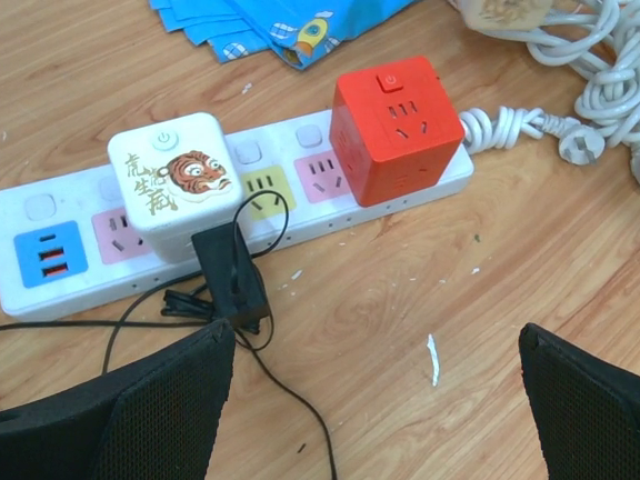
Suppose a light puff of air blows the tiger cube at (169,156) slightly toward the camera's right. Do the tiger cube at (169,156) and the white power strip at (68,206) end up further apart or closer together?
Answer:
Further apart
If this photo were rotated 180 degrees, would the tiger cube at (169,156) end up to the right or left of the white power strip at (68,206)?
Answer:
Left
